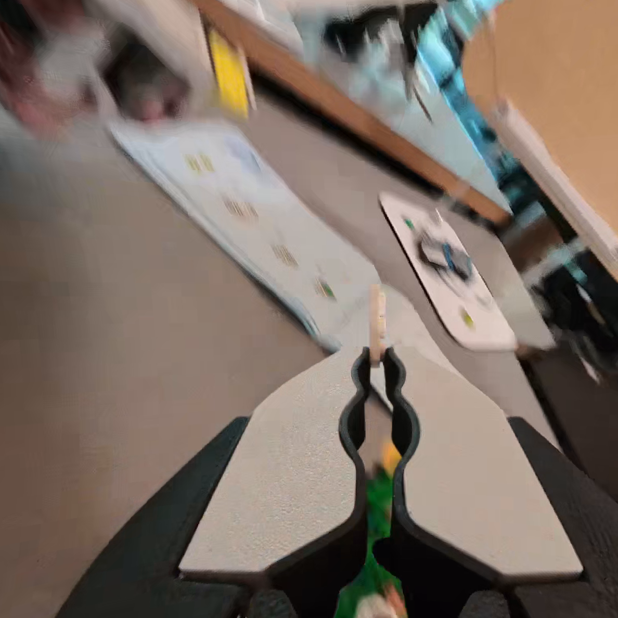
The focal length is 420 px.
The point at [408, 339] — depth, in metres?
around 0.370 metres
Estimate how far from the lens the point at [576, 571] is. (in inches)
around 2.0 inches
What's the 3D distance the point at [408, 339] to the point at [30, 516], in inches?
around 11.2 inches
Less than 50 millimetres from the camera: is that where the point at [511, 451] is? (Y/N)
N
